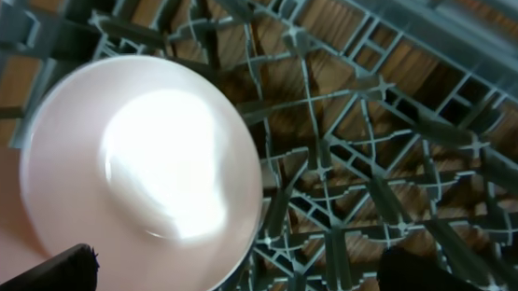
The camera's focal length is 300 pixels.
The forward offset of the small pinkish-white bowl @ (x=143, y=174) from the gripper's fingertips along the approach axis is nine centimetres.
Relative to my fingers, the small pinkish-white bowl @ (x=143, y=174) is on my left.
